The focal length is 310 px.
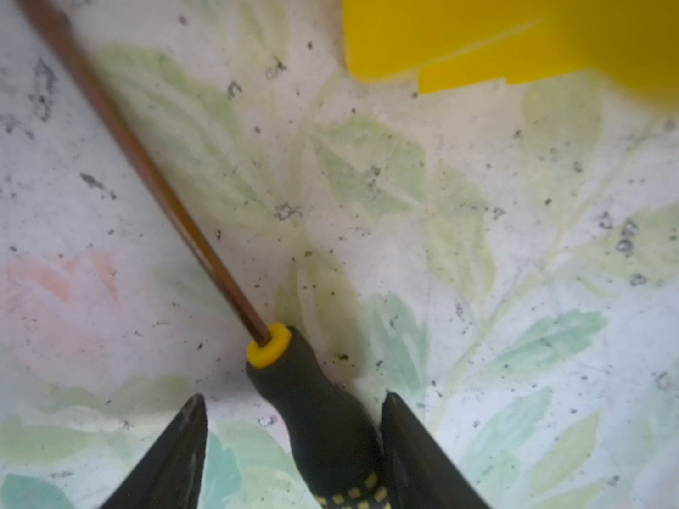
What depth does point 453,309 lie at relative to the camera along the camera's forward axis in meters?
0.110

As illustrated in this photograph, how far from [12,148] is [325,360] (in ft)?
0.335

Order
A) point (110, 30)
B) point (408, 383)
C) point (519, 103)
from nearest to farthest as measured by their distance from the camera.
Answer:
point (110, 30) < point (519, 103) < point (408, 383)

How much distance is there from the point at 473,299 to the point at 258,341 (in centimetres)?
7.2

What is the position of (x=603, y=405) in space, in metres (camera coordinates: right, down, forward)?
(0.103, 0.056, 0.141)

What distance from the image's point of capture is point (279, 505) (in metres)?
0.121

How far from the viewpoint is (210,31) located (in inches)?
2.67

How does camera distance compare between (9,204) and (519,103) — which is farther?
(519,103)

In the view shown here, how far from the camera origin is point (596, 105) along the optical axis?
0.097m

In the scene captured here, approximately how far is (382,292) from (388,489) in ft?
0.171

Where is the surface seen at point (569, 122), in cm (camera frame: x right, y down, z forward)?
(6.5, -3.6, 9.7)

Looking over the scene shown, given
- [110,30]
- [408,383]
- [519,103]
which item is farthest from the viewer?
[408,383]

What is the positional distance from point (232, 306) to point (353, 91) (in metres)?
0.066

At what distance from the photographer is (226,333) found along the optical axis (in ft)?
0.306

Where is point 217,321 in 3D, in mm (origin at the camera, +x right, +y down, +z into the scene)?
(-38, 19, 91)

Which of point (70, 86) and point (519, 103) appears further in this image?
point (519, 103)

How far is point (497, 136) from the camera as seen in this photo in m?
0.094

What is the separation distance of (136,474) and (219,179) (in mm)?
65

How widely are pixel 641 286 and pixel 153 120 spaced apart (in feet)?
0.543

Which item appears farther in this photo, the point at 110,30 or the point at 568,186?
the point at 568,186

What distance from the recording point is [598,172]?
0.105 metres

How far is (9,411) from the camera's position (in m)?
0.084

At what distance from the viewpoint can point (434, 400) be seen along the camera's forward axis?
121mm
